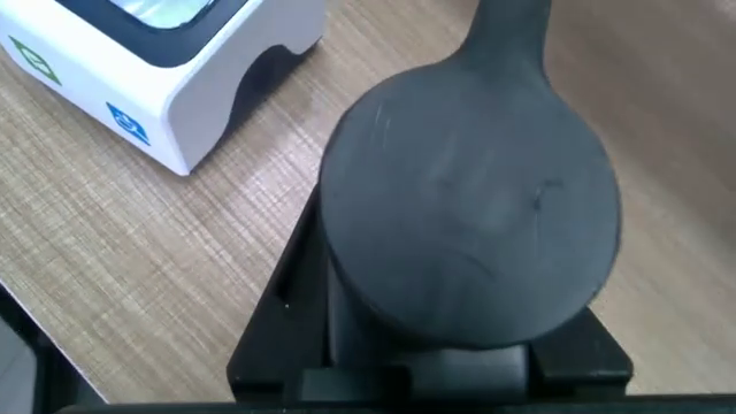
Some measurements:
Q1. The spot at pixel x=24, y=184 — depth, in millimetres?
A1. 165 mm.

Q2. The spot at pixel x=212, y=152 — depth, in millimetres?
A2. 184 mm.

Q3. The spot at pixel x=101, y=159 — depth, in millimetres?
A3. 174 mm.

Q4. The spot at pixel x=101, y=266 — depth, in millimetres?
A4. 164 mm.

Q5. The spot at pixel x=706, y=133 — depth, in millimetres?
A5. 258 mm.

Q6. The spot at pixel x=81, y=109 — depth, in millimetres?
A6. 178 mm.

